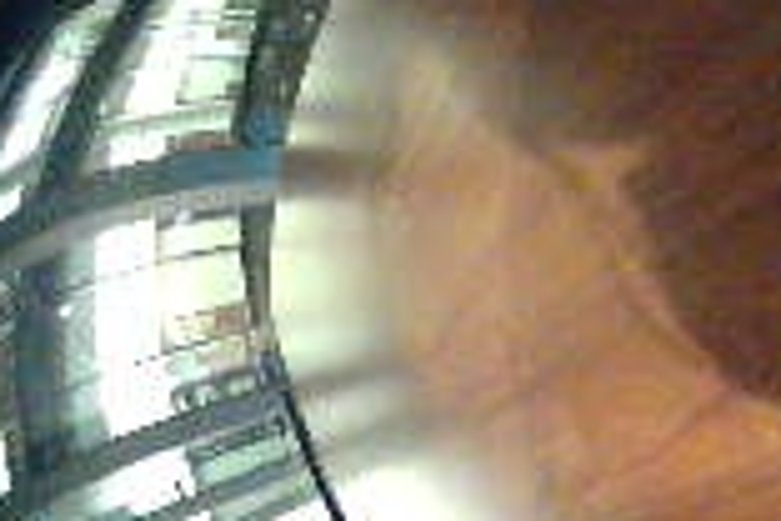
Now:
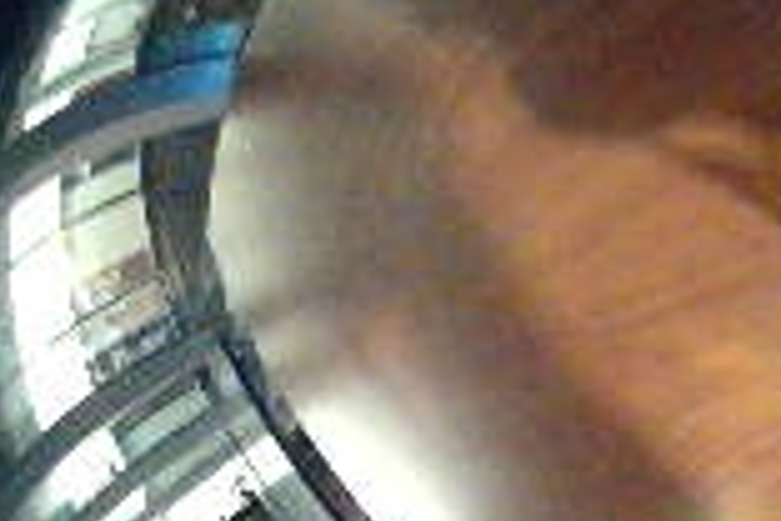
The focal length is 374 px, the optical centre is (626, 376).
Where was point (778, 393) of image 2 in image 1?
[614, 500]
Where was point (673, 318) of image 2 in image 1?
[509, 407]
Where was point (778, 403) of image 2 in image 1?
[617, 512]
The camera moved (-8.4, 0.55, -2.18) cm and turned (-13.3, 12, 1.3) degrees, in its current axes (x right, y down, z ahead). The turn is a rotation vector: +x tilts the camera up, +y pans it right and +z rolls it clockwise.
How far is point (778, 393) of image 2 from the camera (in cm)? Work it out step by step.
Same point in image 1: (614, 500)
Lens distortion: small
Without the rotation = (614, 500) rotated by (13.3, -12, -1.3) degrees = (538, 412)
Shift in x = 538 - 778 = -240 px
Pixels from centre = 538 - 626 = -88 px
Depth = (focal length * move right - pixels from centre * move ahead) / shift = (374 * (-8.4) - (-88) * (-2.18)) / (-240) = (-3141.6 - 191.84) / (-240) = -3333.44 / (-240) = 13.9 cm
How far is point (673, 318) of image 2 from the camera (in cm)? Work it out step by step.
Same point in image 1: (509, 407)
Lens distortion: small
Without the rotation = (509, 407) rotated by (13.3, -12, -1.3) degrees = (414, 322)
Shift in x = 414 - 673 = -259 px
Pixels from centre = 414 - 626 = -212 px
Depth = (focal length * move right - pixels from centre * move ahead) / shift = (374 * (-8.4) - (-212) * (-2.18)) / (-259) = (-3141.6 - 462.16) / (-259) = -3603.76 / (-259) = 13.9 cm
